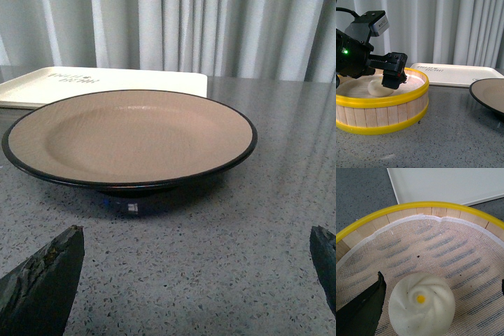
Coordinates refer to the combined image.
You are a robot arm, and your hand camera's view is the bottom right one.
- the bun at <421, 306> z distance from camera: 102 mm
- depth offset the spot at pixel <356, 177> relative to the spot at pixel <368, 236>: 145 mm
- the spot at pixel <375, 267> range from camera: 160 mm
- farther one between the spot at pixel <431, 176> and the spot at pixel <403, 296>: The spot at pixel <431, 176>
